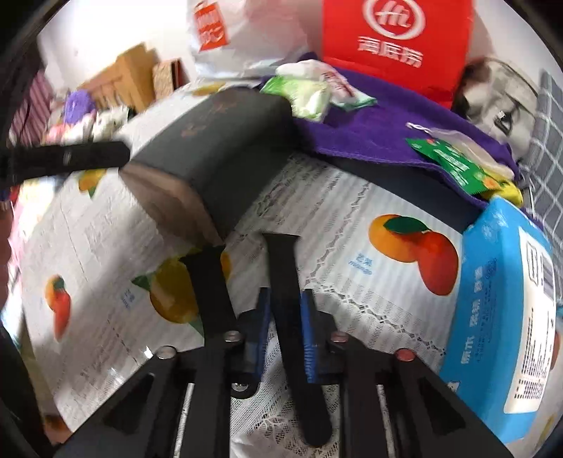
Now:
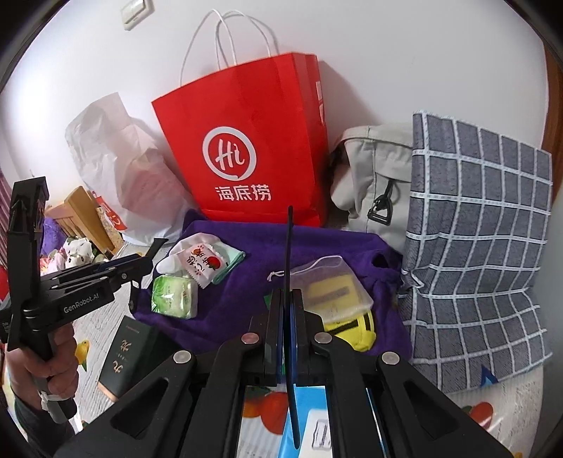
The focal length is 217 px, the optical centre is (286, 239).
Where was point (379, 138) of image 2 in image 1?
[517, 71]
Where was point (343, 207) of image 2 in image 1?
[473, 106]
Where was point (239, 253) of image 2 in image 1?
[370, 98]
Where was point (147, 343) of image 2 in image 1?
[272, 106]
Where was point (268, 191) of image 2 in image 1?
[420, 58]
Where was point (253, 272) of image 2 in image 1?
[386, 117]
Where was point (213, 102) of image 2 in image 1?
out of view
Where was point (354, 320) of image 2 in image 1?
[505, 180]
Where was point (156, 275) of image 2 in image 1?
[267, 79]
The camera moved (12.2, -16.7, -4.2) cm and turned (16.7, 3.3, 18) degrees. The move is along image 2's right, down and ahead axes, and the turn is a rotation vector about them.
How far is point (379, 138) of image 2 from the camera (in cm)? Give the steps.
Same point in image 1: (517, 71)
Lens distortion: too large to triangulate
Estimated depth ≈ 21.5 cm
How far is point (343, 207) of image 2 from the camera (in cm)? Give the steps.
Same point in image 1: (473, 106)
Lens distortion: too large to triangulate
Estimated depth ≈ 30.5 cm
